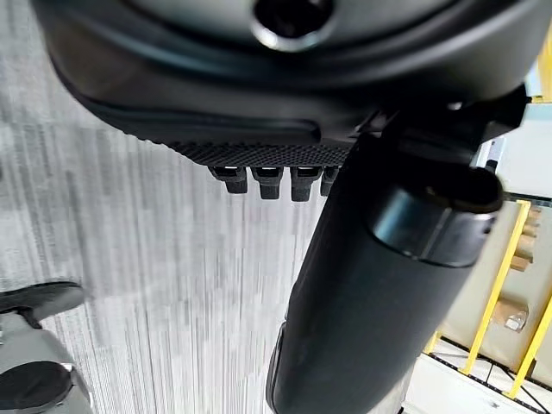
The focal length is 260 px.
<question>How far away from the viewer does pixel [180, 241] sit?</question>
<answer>~72.7 centimeters.</answer>
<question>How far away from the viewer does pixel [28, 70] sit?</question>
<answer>~43.9 centimeters.</answer>
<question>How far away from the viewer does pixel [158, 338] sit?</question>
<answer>~76.7 centimeters.</answer>
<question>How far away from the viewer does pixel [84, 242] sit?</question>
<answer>~57.0 centimeters.</answer>
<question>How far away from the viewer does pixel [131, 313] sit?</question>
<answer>~69.0 centimeters.</answer>
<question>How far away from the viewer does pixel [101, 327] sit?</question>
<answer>~64.6 centimeters.</answer>
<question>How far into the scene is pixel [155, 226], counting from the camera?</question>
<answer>~66.6 centimeters.</answer>
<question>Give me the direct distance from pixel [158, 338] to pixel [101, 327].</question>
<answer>~16.7 centimeters.</answer>
